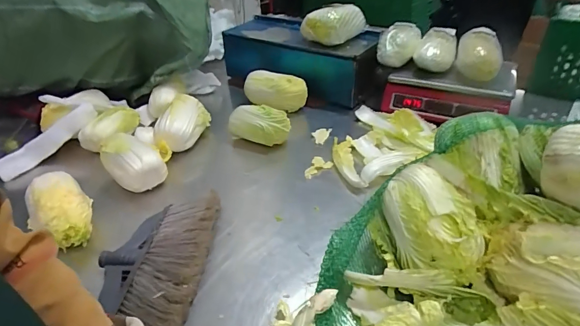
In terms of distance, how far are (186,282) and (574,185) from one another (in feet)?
1.789

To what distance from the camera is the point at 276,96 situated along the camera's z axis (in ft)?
3.392

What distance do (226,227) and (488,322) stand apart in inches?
17.56

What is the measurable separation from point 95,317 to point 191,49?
0.853 metres

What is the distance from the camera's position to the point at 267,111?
0.923 metres

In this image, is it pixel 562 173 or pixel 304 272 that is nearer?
pixel 562 173

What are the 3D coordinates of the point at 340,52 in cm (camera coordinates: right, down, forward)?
(13.3, -29.1, 98.7)

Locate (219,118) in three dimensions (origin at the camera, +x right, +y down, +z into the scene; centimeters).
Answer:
(-23.7, -14.7, 124.1)

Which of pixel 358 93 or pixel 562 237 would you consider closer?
pixel 562 237

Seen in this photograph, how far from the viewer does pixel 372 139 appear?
35.86 inches

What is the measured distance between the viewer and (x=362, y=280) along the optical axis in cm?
56.6

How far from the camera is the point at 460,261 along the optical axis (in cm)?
53.1

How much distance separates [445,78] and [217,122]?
702 millimetres

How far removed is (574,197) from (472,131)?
19.2 centimetres

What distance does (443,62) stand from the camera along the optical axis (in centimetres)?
97.2

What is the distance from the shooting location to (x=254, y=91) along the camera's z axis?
1.058 m

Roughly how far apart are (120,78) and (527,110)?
1.173 meters

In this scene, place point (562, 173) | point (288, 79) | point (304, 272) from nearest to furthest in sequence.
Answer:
point (562, 173)
point (304, 272)
point (288, 79)

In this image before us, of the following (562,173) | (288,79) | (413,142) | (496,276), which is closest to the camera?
(562,173)

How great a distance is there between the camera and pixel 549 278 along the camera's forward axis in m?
0.490

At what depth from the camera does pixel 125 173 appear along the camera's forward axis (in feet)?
2.506

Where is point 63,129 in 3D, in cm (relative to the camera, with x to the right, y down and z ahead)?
(-54.9, -8.2, 88.8)

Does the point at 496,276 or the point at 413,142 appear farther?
the point at 413,142
